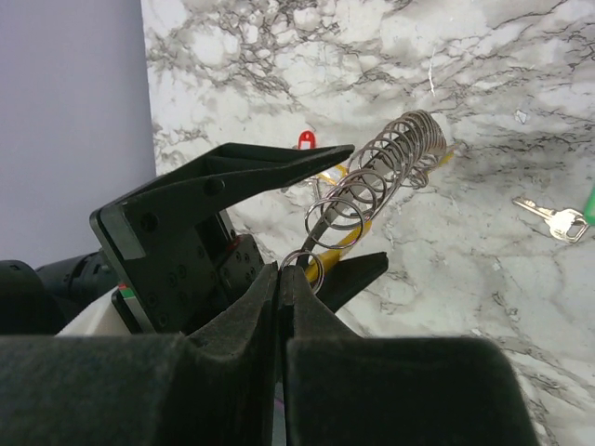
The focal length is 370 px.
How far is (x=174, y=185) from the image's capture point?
0.477ft

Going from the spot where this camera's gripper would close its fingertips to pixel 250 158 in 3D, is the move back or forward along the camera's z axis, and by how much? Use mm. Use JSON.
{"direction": "forward", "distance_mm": 61}

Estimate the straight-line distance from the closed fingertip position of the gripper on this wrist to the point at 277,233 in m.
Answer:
0.350

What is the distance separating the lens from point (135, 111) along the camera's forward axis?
688 mm

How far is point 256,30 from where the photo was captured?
44.5 centimetres

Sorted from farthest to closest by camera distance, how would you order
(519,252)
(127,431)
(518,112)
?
1. (519,252)
2. (518,112)
3. (127,431)

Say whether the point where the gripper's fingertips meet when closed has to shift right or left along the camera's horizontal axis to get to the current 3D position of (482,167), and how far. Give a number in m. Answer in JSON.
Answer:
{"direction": "right", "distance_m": 0.159}

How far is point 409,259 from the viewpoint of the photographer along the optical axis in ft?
1.204

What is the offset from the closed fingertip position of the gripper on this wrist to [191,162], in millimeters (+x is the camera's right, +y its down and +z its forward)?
(-47, -49, 33)

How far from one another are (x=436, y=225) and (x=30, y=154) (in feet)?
2.072

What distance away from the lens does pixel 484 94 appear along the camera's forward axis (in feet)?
0.947

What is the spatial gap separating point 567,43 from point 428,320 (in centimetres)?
25.6

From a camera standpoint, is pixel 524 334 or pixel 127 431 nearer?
pixel 127 431

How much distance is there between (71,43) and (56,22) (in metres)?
0.032

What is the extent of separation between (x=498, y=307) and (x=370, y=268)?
7.01 inches

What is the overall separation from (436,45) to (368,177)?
198 mm

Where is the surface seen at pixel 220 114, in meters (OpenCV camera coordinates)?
(-0.113, -0.159, 0.528)

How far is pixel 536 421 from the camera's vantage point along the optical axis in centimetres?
31.5

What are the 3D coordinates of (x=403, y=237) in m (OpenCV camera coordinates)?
(0.104, 0.013, 0.367)

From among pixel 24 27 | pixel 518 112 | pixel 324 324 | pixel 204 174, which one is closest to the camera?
pixel 324 324

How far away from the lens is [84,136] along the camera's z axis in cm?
63.9

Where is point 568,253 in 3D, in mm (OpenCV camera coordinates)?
(203, 21, 272)

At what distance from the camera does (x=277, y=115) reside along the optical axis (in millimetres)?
451

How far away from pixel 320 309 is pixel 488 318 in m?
0.289

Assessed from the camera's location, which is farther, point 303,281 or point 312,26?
point 312,26

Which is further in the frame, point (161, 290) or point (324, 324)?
point (161, 290)

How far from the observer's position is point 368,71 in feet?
1.160
